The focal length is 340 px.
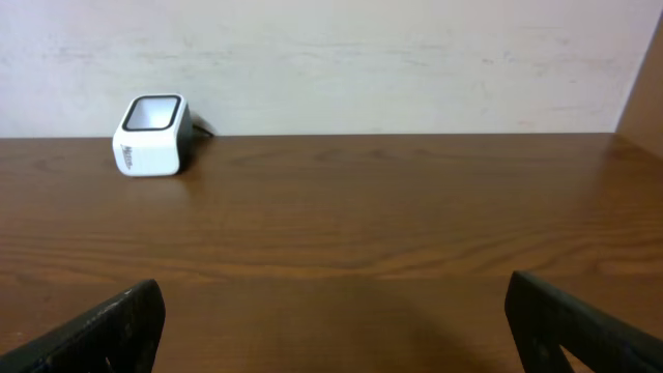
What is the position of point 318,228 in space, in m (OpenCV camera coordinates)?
(-0.011, 0.049, 0.380)

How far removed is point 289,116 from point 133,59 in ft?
0.87

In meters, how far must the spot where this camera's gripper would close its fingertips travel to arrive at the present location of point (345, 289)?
0.22

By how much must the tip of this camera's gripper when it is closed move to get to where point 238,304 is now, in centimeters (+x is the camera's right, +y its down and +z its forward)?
(-7.8, 6.8, 19.6)

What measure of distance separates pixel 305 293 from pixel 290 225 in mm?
101

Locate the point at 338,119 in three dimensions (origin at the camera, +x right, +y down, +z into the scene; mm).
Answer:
(17, -115, 595)

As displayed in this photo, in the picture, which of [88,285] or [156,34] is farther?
[156,34]

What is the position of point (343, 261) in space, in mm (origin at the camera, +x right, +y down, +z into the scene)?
(15, 76, 335)

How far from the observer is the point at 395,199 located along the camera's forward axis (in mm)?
428

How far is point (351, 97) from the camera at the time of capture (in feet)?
1.89

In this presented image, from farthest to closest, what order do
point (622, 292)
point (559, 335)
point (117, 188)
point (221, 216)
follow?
point (117, 188)
point (221, 216)
point (622, 292)
point (559, 335)

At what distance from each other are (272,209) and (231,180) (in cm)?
9.7

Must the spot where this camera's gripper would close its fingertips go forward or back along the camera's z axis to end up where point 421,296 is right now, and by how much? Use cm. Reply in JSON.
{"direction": "forward", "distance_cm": 20.1}

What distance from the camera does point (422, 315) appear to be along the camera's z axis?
0.28 meters

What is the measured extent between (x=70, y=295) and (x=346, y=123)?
1.478 ft

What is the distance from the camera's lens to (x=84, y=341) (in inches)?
2.60

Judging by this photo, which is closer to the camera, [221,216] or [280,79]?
[221,216]

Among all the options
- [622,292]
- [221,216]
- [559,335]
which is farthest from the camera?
[221,216]

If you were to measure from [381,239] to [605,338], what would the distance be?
302 millimetres

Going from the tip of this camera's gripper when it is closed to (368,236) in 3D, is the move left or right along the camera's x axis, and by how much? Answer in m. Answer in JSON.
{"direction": "right", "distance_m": 0.044}

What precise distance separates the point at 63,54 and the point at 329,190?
48.8 cm

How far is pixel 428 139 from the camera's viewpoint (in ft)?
1.92

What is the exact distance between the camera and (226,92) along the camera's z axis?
569mm

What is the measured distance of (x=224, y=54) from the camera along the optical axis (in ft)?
1.76

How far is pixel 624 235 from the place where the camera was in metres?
0.36

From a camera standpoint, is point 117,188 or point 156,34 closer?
point 117,188

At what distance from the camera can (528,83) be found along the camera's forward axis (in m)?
0.56
